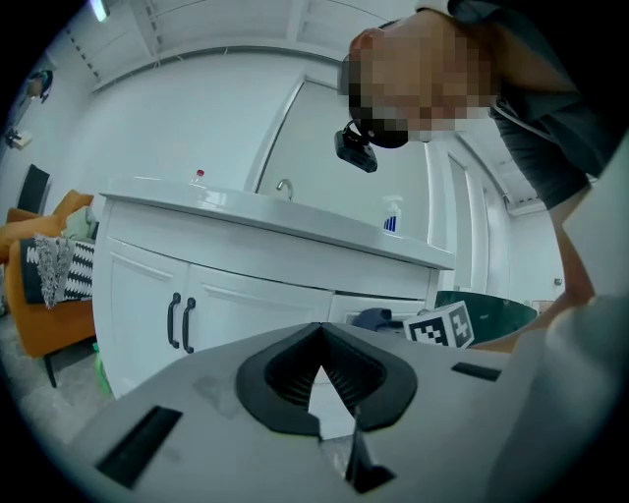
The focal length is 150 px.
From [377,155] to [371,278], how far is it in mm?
1281

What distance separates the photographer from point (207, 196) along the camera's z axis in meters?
0.207

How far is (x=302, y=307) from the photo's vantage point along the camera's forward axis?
0.899 feet

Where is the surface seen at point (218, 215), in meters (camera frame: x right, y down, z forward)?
(-0.168, -0.062, 0.223)

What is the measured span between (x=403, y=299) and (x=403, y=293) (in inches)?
0.64

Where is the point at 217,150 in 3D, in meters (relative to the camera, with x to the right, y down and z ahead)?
(-0.571, -0.582, 0.662)

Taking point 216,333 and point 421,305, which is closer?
point 216,333

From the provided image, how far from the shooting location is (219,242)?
0.792 feet

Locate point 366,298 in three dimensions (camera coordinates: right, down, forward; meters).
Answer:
(0.107, 0.102, 0.308)

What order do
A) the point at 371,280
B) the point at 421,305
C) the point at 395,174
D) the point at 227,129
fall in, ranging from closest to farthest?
the point at 371,280 → the point at 421,305 → the point at 227,129 → the point at 395,174

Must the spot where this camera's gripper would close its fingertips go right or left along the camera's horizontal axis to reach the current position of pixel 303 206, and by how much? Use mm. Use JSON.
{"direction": "left", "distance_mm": 31}

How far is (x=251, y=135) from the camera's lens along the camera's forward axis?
2.333 ft

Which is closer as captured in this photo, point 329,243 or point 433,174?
point 329,243

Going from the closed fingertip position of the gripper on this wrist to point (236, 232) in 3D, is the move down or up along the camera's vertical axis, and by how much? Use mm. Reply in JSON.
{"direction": "up", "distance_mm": 89}

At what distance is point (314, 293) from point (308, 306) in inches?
1.11

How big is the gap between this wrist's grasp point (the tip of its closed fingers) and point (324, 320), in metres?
0.193

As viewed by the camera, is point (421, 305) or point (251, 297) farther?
point (421, 305)

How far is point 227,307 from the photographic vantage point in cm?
24.1

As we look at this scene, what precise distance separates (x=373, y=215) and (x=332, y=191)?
1.192 ft

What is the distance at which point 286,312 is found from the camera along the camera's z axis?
26.6 cm

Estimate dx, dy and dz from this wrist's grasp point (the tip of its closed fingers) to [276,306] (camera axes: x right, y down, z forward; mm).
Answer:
(-83, 48, 153)

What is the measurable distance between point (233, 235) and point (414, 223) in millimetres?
1391

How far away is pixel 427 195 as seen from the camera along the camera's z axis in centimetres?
124.7

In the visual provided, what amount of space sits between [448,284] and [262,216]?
1.502 meters

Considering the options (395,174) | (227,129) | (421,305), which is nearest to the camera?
(421,305)

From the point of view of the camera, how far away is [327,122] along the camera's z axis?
1.025 metres

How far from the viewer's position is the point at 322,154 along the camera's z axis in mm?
998
